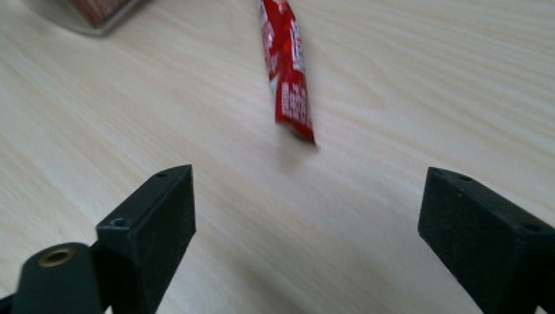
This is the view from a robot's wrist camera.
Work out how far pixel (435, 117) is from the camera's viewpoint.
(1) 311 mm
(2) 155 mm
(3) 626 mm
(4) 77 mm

(2)

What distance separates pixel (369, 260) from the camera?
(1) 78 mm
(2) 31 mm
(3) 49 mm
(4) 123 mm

(4)

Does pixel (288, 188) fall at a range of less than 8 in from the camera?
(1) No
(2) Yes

(2)

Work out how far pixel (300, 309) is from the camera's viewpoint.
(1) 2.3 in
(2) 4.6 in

(2)

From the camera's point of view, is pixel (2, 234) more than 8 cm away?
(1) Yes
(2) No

(1)

